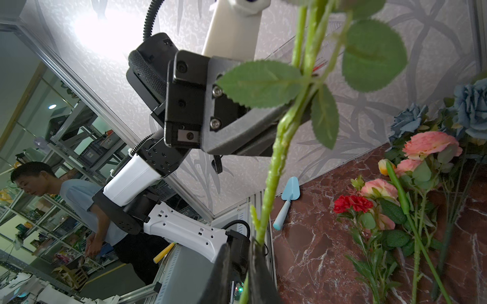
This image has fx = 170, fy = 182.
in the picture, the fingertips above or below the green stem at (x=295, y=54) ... below
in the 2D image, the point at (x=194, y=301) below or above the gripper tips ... below
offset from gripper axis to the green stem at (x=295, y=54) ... right: 2 centimeters and up: 9 centimeters
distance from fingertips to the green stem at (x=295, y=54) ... 10 centimeters
